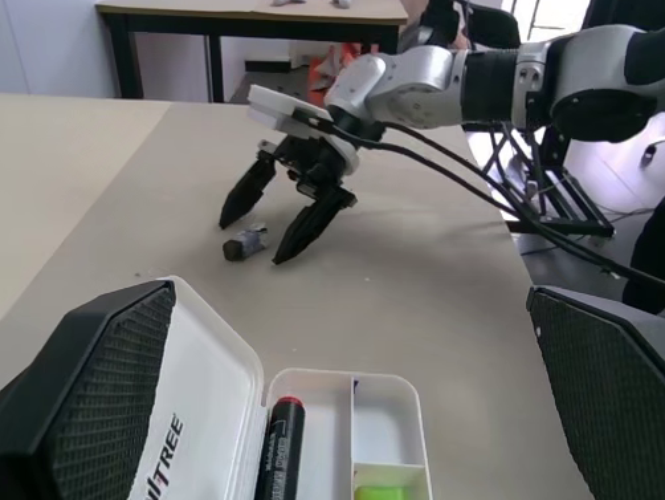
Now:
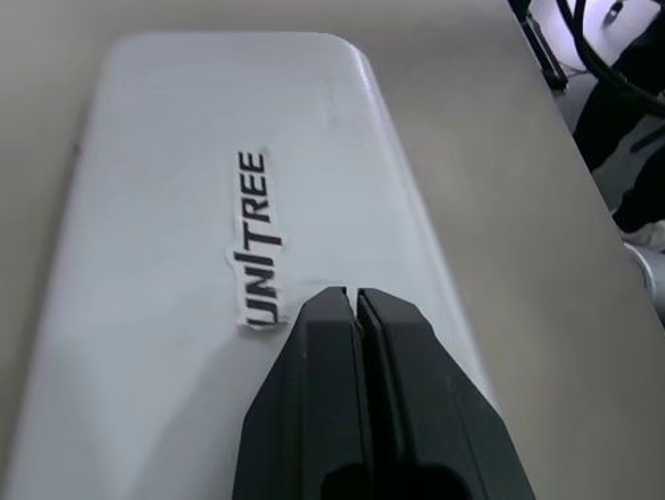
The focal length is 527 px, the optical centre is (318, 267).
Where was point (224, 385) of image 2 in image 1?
out of view
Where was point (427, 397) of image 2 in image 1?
on the gripper
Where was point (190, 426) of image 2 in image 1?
out of view
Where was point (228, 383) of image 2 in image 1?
out of view
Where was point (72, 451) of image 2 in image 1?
out of view
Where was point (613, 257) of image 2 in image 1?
hidden
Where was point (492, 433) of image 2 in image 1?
on the gripper
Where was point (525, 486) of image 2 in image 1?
on the gripper
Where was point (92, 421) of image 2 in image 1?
out of view
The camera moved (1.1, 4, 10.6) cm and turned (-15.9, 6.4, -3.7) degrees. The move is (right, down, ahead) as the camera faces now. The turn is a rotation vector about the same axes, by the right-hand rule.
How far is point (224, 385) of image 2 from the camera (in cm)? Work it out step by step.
Match in image 1: out of view, so can't triangulate
Depth ≈ 9.4 cm
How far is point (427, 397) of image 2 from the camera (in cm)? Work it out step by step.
Match in image 1: it moves with the camera, so can't triangulate
Depth ≈ 6.6 cm
